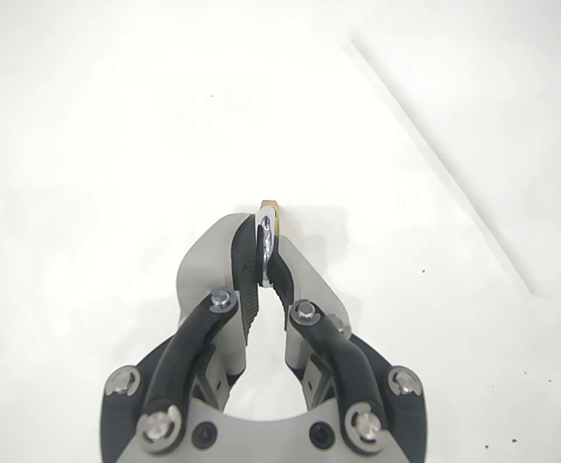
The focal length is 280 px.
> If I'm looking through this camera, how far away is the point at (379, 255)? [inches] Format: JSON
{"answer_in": 7}
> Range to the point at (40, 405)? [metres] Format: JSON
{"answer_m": 0.18}
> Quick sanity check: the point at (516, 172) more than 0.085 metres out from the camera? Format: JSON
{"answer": true}
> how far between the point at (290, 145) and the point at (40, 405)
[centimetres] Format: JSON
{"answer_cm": 25}
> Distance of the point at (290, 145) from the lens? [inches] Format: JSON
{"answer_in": 7}
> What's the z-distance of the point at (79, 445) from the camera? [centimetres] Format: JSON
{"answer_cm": 18}
